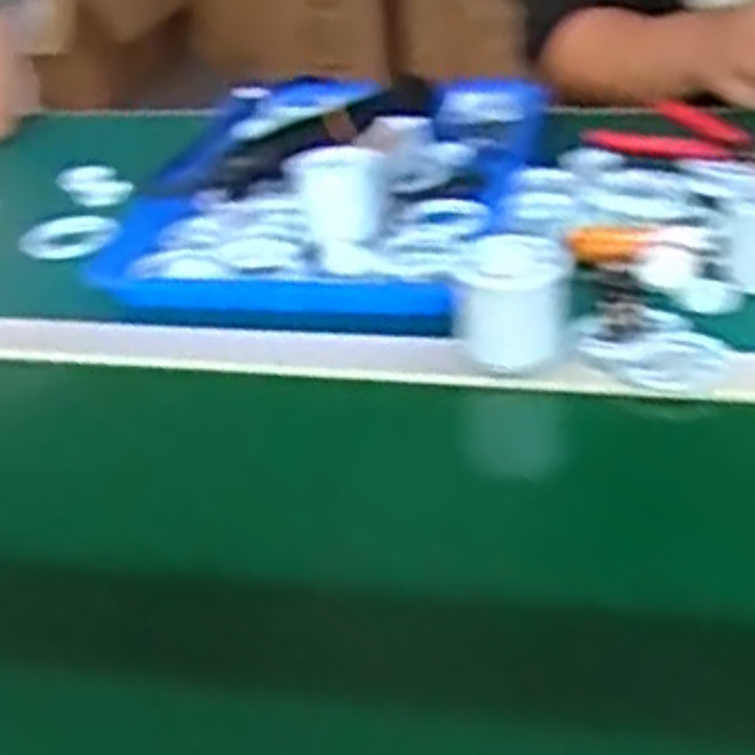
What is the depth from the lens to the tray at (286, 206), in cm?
93.2
